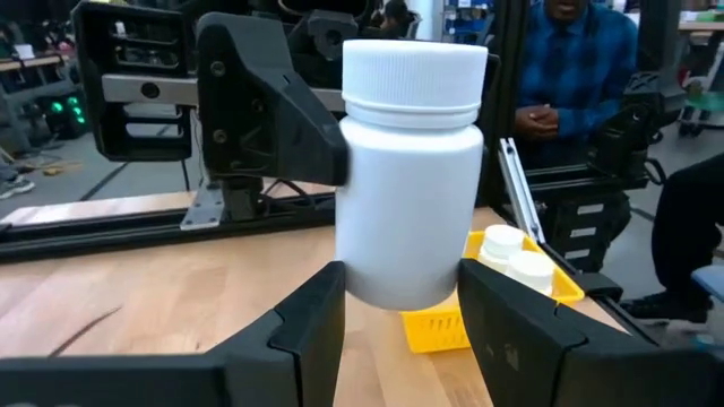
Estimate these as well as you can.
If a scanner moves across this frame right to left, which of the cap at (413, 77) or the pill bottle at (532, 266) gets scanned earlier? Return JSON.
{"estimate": "the pill bottle"}
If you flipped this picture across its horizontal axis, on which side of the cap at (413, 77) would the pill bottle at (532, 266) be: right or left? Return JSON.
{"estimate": "right"}
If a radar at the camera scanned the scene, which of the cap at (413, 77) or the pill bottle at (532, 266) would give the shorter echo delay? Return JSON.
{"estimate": "the cap"}
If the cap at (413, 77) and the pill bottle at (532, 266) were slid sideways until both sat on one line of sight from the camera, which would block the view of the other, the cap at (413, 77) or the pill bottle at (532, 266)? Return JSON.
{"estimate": "the cap"}
